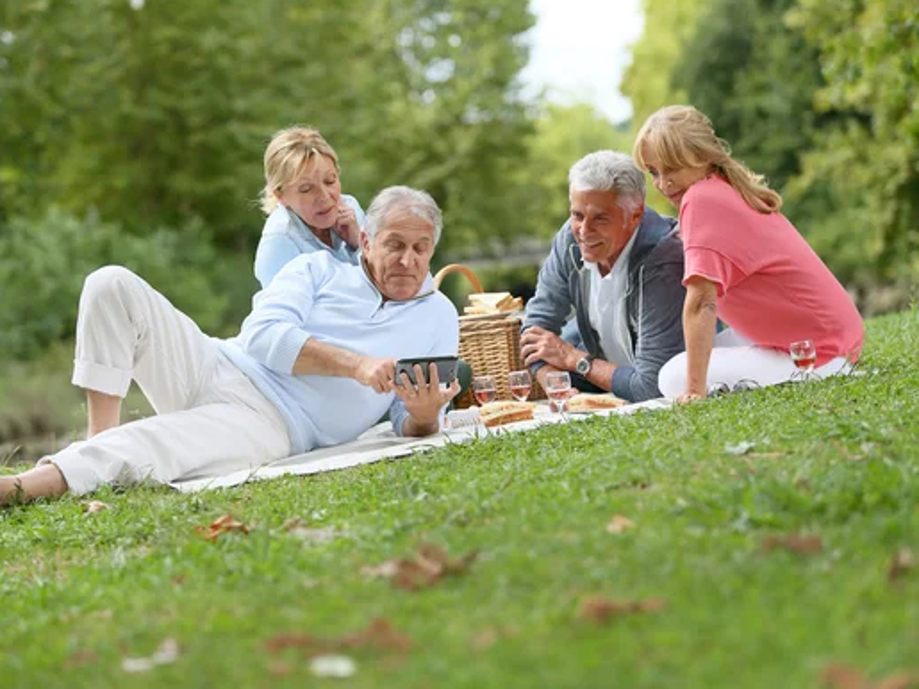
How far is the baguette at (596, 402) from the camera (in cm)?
740.6
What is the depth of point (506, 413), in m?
7.36
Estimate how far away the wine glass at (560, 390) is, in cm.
717.0
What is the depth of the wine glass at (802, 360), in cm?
707.0
